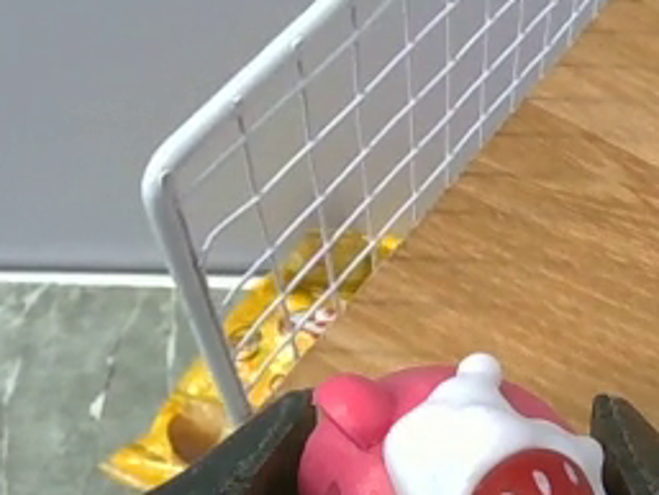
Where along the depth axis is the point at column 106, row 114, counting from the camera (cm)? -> about 58.6 centimeters
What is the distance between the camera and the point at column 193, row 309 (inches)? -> about 5.9 inches
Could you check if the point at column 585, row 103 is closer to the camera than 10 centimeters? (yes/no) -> no
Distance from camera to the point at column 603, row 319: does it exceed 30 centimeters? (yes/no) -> no
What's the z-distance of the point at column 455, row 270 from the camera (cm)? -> about 19.2 centimeters
